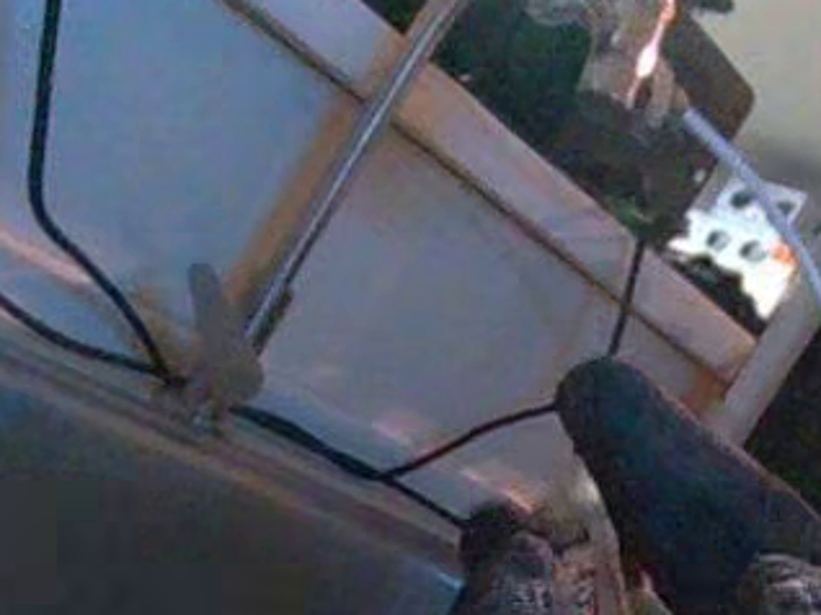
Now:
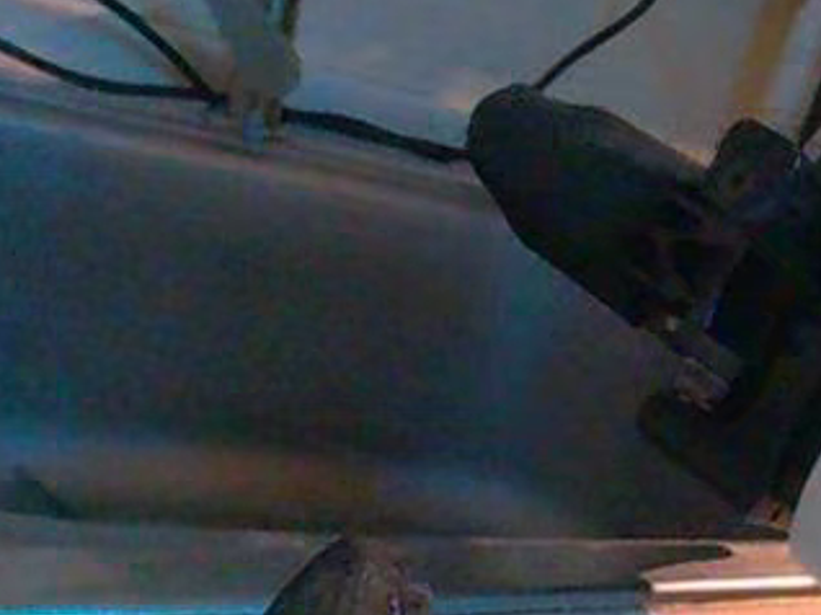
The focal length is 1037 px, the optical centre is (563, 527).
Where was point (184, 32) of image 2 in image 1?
[161, 316]
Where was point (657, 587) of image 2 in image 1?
out of view
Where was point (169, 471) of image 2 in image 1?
out of view
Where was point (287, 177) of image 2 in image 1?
[218, 469]
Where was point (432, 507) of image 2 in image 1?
out of view
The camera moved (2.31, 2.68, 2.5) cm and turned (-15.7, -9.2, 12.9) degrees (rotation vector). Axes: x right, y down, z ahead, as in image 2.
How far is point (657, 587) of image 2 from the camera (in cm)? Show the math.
Match in image 1: out of view, so can't triangulate
Estimated depth ≈ 17.2 cm
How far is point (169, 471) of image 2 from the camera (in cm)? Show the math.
Match in image 1: out of view, so can't triangulate
Estimated depth ≈ 51.0 cm
